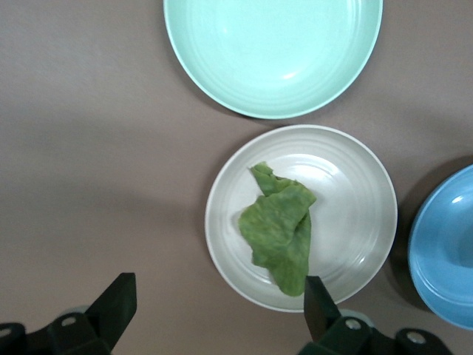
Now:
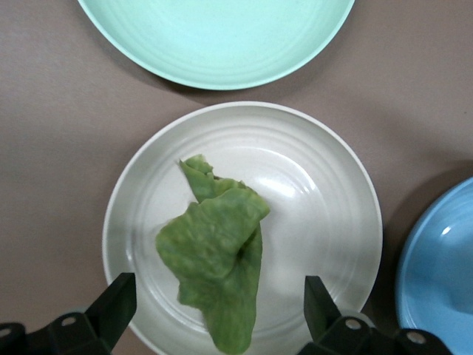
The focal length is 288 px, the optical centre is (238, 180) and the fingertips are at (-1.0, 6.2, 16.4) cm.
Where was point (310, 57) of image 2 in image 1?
[343, 89]
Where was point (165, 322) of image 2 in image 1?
[245, 276]
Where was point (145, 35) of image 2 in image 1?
[222, 80]
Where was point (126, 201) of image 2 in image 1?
[217, 197]
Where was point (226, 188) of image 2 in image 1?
[285, 186]
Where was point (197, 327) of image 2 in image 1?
[265, 280]
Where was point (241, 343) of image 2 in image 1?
[299, 288]
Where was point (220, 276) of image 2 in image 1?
[284, 244]
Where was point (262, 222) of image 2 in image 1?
[310, 207]
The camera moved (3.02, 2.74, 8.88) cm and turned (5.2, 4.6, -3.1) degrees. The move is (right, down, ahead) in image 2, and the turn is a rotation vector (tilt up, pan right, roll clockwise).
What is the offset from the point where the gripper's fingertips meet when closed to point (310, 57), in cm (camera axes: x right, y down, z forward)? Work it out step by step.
In image 1: (343, 89)
Lens distortion: small
Without the rotation = (343, 89) rotated by (-5.2, -4.6, 3.1) degrees = (319, 124)
Parallax in y = 124 − 57 = 67 px
Pixels from centre = 124 − 180 = -56 px
Depth = (focal length × move down − pixels from centre × move ahead) / parallax = (288 × 2.74 − (-56) × 8.88) / 67 = (789.12 − (-497.28)) / 67 = 1286.4 / 67 = 19.2 cm
Right of the camera = (x − centre x) × depth / focal length = (310 − 238) × 19.2 / 288 = 4.8 cm
Down from the camera = (y − centre y) × depth / focal length = (57 − 180) × 19.2 / 288 = -8.2 cm
From the fingertips = (right, down, depth) − fingertips = (4.8, -8.2, 19.2) − (-1.0, 6.2, 16.4) = (5.8, -14.4, 2.8) cm
Between the fingers? no
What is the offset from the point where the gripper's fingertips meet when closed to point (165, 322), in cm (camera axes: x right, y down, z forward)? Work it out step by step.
In image 1: (245, 276)
Lens distortion: small
Without the rotation = (245, 276) rotated by (-5.2, -4.6, 3.1) degrees = (216, 306)
Parallax in x = 216 − 165 = 51 px
Pixels from centre = 216 − 238 = -22 px
Depth = (focal length × move right − pixels from centre × move ahead) / parallax = (288 × 3.02 − (-22) × 8.88) / 51 = (869.76 − (-195.36)) / 51 = 1065.12 / 51 = 20.9 cm
Right of the camera = (x − centre x) × depth / focal length = (165 − 238) × 20.9 / 288 = -5.3 cm
Down from the camera = (y − centre y) × depth / focal length = (322 − 180) × 20.9 / 288 = 10.3 cm
From the fingertips = (right, down, depth) − fingertips = (-5.3, 10.3, 20.9) − (-1.0, 6.2, 16.4) = (-4.3, 4.1, 4.5) cm
Between the fingers? no
